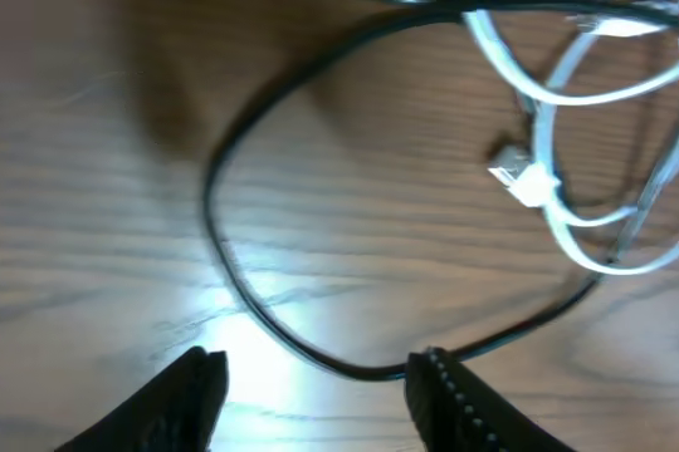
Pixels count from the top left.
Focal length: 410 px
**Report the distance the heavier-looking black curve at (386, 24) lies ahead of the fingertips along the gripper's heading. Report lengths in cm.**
8.2 centimeters

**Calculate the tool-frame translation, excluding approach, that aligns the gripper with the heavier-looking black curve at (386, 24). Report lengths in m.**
right 0.024 meters; up 0.073 meters

